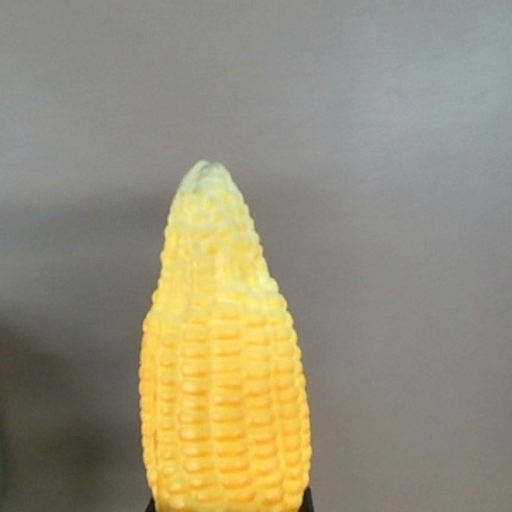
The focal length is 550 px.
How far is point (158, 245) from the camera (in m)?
0.385
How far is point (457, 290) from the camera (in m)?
0.382
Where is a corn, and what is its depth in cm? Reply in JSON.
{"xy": [224, 387], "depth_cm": 12.3}
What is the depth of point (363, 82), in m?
0.347
